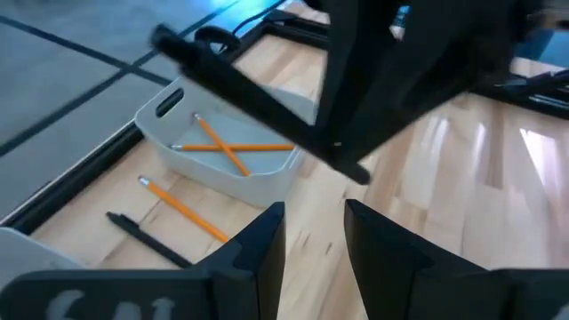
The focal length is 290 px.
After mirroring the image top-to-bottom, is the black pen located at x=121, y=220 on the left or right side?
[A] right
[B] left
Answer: B
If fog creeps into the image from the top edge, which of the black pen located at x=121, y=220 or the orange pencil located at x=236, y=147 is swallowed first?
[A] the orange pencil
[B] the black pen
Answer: A
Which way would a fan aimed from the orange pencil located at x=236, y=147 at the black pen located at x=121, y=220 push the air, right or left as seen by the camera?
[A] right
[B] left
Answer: B
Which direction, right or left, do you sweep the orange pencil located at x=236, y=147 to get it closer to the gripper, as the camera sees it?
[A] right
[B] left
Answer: A
